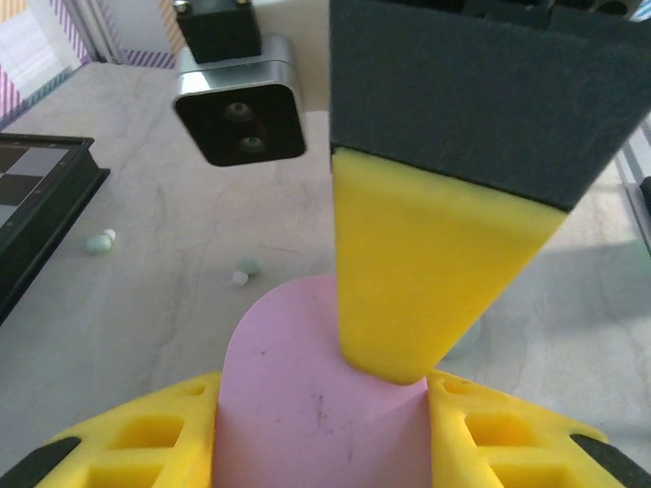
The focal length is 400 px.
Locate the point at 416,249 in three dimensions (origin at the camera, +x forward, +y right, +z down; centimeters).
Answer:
(5.2, 1.3, 0.1)

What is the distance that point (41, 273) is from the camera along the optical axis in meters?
0.340

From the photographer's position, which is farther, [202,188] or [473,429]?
[202,188]

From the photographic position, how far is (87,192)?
1.307ft

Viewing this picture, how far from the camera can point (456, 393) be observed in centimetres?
7.3

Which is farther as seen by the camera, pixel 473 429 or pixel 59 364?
pixel 59 364

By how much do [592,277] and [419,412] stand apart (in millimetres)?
324

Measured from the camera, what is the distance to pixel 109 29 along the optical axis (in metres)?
0.631

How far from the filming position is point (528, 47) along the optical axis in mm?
35

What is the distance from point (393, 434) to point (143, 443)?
4.1 centimetres

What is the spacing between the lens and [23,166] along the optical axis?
0.372 meters

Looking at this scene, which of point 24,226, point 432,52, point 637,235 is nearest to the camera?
point 432,52

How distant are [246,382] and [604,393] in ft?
0.945

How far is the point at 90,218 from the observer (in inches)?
15.10

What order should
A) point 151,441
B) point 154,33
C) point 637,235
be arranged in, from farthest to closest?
point 154,33 > point 637,235 > point 151,441

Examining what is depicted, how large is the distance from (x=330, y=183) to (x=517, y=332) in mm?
218

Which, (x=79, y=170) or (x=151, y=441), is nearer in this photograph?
(x=151, y=441)

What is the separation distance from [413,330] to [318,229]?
30.4 cm

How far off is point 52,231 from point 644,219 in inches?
21.24

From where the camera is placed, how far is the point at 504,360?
0.279 m

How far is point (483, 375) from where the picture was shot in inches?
10.70

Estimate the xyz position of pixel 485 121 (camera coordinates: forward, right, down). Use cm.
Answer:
(4.0, 1.7, -1.2)

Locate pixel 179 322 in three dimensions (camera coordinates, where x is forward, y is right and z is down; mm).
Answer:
(306, -108, 59)
